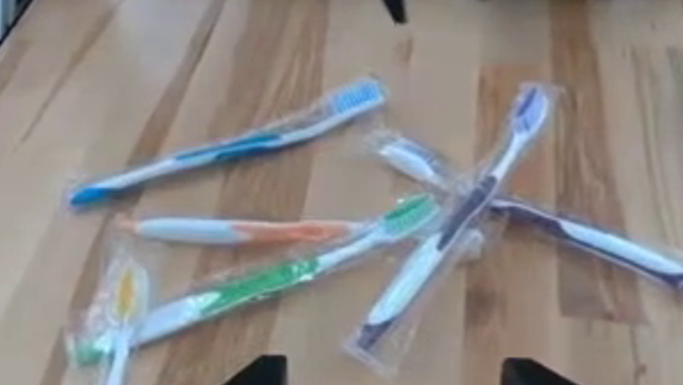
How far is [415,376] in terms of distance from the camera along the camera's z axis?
12.79 inches

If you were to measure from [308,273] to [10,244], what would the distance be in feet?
0.524

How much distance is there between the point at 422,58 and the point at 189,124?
15.3cm

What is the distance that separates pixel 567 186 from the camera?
0.403 metres

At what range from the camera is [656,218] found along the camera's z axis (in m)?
0.385

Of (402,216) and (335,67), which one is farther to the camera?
(335,67)

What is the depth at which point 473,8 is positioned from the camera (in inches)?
20.31

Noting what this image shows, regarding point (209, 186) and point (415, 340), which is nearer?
point (415, 340)

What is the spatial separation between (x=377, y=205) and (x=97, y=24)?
255 mm

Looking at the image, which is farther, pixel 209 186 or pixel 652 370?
pixel 209 186

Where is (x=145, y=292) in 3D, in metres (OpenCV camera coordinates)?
(-0.096, 0.049, 0.358)

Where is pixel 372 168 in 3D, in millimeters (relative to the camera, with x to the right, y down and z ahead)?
(17, -13, 415)

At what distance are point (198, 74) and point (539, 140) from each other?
213mm

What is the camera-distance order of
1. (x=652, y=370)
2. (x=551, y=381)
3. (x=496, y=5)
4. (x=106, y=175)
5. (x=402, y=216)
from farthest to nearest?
(x=496, y=5) > (x=106, y=175) > (x=402, y=216) > (x=652, y=370) > (x=551, y=381)

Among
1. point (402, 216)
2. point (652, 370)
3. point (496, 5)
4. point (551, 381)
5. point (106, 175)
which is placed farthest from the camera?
point (496, 5)

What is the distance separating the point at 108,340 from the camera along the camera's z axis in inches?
13.30

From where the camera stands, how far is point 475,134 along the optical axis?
43.2cm

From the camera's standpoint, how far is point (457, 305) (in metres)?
0.351

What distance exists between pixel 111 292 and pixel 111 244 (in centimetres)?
3.1

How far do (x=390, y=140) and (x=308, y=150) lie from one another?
0.047 m

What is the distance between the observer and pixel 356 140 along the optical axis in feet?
1.411

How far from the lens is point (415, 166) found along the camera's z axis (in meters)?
0.405

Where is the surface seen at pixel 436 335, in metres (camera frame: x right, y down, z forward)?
(0.044, 0.066, 0.339)
